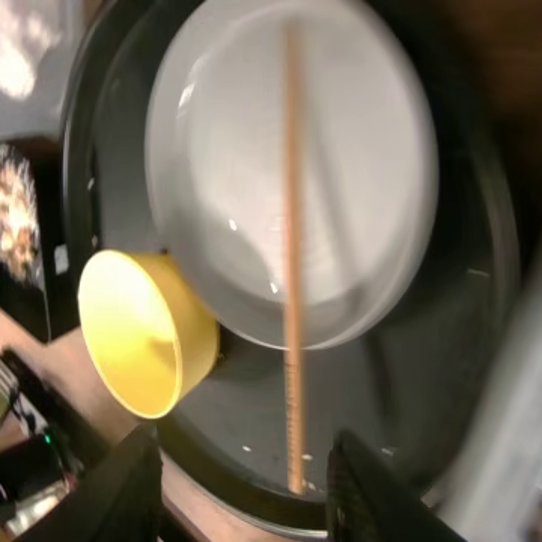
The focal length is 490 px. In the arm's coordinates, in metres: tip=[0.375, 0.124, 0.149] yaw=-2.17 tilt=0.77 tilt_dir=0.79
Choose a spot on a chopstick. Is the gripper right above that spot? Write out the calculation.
Chopstick: pixel (291, 315)
Spot straight below the gripper: (493, 276)
Error right in the image: about -0.098 m
Error up in the image: about -0.044 m
Image right, in the arm's axes = (cos(yaw), sin(yaw)) = (cos(-2.17), sin(-2.17)) = (-0.564, -0.826)
Image up, in the arm's axes = (-sin(yaw), cos(yaw)) = (0.826, -0.564)
Move = error right * image right + error up * image up = -0.098 * (-0.564, -0.826) + (-0.044) * (0.826, -0.564) = (0.019, 0.106) m
New position = tip + move = (0.375, 0.124) + (0.019, 0.106) = (0.394, 0.230) m
Length of the move = sqrt(0.019^2 + 0.106^2) = 0.108 m
Lined up (within 0.02 m)? 0.108 >= 0.02, so no
